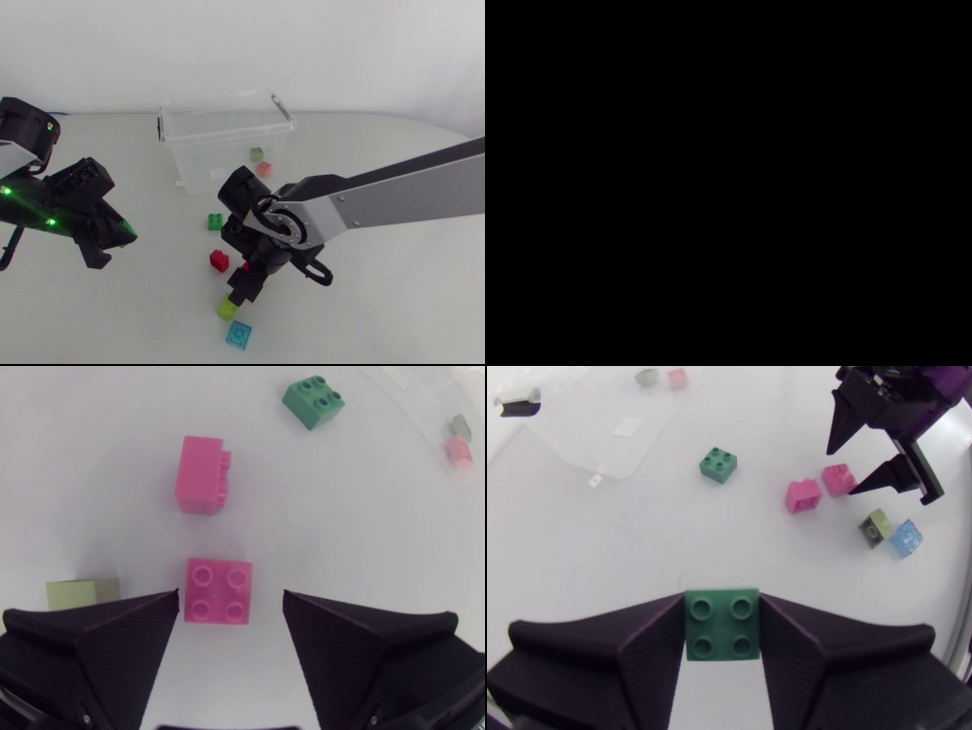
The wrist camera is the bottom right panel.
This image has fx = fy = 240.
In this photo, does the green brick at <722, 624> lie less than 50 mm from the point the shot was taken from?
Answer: No.
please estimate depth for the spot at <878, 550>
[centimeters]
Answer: 23.7 cm.
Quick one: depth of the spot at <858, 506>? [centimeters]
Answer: 25.6 cm.
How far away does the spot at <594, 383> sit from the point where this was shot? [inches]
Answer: 15.1 in.
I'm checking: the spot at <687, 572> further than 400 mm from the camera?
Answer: No.
